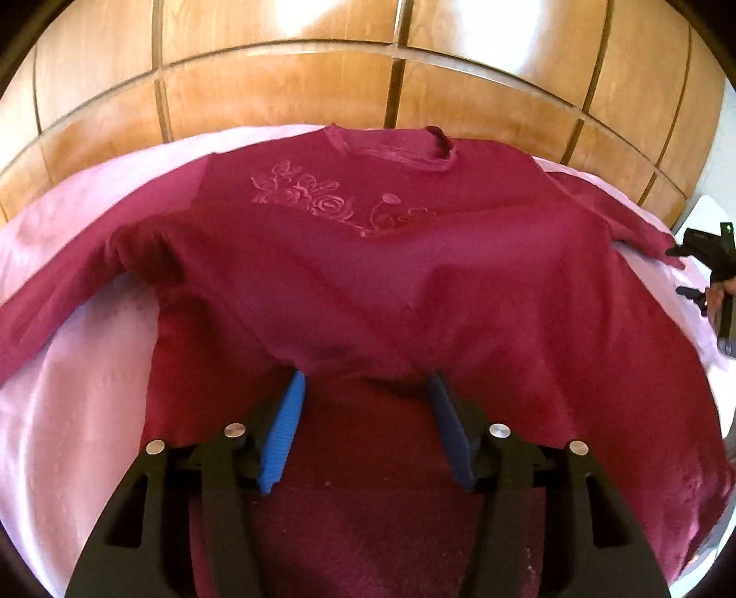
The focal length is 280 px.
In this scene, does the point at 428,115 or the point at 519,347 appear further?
the point at 428,115

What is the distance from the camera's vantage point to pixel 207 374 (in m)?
0.106

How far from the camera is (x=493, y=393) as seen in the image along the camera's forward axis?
0.362 feet

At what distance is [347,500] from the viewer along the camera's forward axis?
8.0 cm

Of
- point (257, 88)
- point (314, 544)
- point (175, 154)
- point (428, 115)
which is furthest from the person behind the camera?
point (428, 115)

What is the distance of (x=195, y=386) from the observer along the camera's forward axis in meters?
0.102

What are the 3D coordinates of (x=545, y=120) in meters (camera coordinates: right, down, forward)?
(0.359, -0.372, 0.397)

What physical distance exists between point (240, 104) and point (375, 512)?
0.530 m

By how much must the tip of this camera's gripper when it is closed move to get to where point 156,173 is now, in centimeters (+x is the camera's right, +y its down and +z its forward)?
(-22.8, -17.7, 8.9)

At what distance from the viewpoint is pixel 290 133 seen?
292 mm

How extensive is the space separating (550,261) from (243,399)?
0.185 metres

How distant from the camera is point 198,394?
0.099 meters

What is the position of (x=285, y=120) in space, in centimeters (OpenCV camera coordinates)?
(-13.8, -31.0, 39.1)

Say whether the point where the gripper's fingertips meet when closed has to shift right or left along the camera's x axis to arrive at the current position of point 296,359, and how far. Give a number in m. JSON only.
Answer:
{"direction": "left", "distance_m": 0.030}

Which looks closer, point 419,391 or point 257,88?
point 419,391

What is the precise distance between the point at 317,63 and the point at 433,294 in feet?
1.416

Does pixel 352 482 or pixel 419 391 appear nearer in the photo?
pixel 352 482

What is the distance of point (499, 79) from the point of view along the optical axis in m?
0.345

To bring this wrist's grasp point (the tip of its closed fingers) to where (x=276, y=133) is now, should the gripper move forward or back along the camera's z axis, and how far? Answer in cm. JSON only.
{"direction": "forward", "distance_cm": 16.1}

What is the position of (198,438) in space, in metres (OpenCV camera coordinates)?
(-0.065, 0.051, 0.086)

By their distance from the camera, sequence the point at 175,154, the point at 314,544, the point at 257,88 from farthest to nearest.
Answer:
the point at 257,88 → the point at 175,154 → the point at 314,544

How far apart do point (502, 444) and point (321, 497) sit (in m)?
0.061

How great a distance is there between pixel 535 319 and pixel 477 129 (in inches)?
18.14

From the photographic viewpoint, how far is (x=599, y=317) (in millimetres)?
134

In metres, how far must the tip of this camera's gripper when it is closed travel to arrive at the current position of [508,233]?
0.116

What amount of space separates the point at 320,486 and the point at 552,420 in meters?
0.100

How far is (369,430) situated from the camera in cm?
9.8
